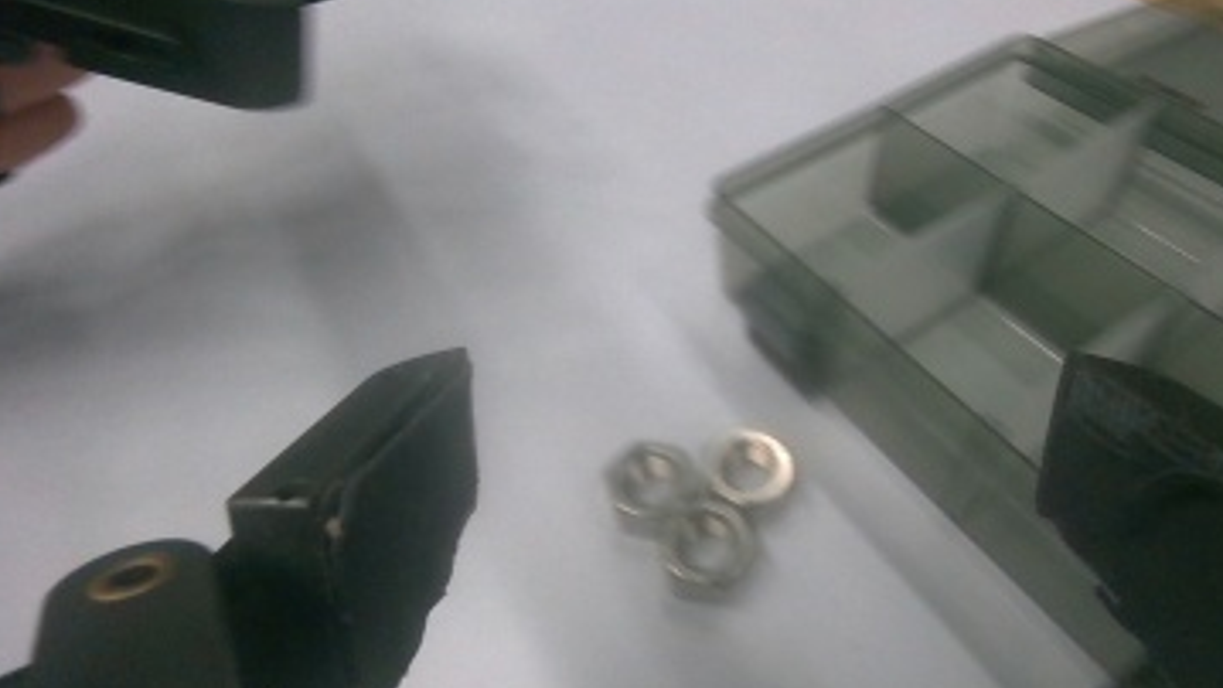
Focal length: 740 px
For the shiny steel hex nut at pixel [655, 481], the width is two centimetres.
Measured from the camera, the shiny steel hex nut at pixel [655, 481] is nineteen centimetres away.
